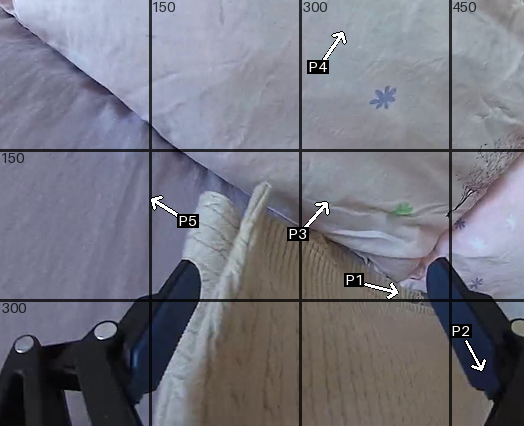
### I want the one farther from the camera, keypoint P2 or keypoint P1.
keypoint P1

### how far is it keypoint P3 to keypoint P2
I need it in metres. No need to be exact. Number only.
0.18

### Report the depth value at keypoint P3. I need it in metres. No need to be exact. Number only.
0.24

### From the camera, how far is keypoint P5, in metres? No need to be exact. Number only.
0.20

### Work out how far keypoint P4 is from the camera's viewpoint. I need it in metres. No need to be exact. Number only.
0.17

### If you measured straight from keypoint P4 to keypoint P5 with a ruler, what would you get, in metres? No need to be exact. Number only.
0.16

